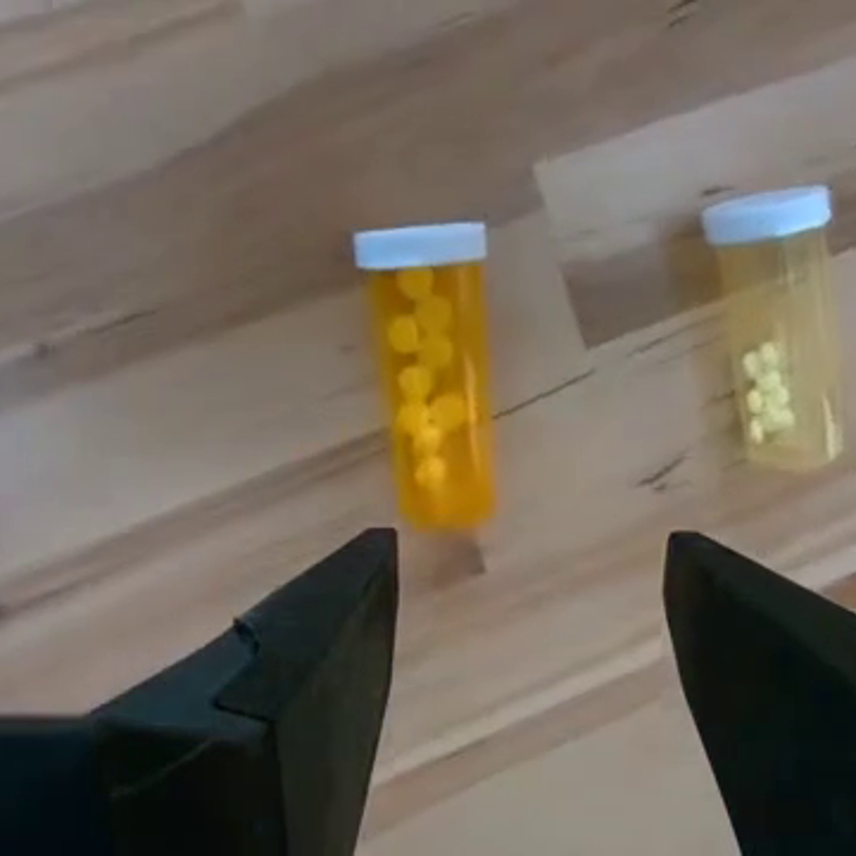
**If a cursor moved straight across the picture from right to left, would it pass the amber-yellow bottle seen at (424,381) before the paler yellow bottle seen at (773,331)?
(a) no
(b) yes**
(a) no

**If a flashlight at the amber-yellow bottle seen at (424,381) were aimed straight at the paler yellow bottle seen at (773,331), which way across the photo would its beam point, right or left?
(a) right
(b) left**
(a) right

